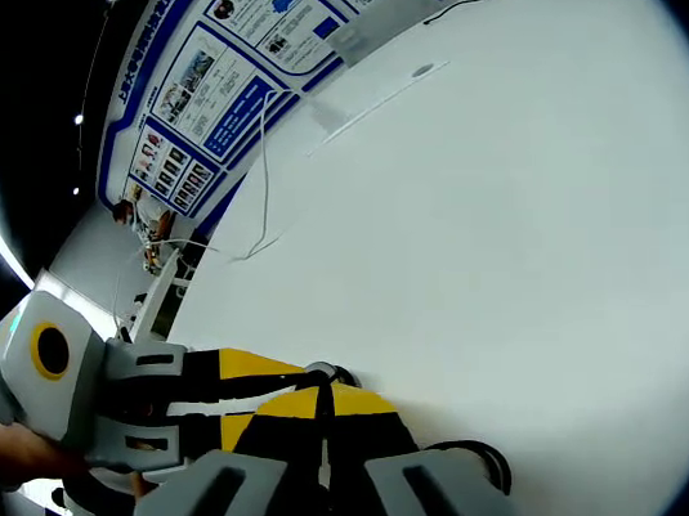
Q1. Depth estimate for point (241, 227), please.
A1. 0.5 m

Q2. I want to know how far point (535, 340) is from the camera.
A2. 0.1 m

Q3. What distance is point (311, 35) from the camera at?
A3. 1.5 m

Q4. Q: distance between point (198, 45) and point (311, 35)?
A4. 1.0 m

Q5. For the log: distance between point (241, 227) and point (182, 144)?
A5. 2.7 m

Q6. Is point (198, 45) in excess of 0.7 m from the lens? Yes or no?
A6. yes

